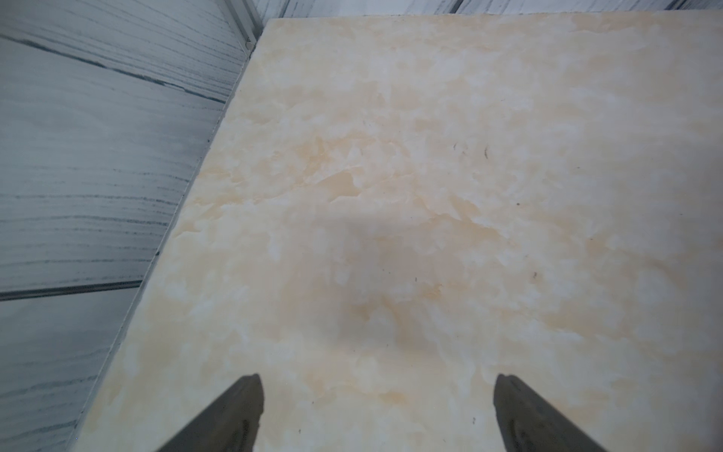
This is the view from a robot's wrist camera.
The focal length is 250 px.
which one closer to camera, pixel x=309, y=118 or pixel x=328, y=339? Pixel x=328, y=339
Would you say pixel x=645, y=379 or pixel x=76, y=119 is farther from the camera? Pixel x=76, y=119
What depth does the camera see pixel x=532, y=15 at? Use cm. 27.3 cm
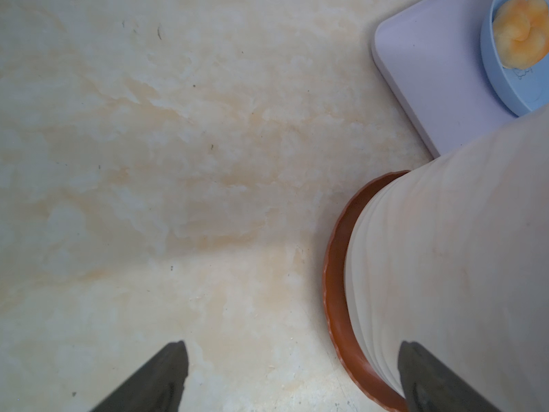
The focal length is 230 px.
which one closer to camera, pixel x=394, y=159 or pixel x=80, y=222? Pixel x=80, y=222
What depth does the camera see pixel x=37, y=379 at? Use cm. 15.5 cm
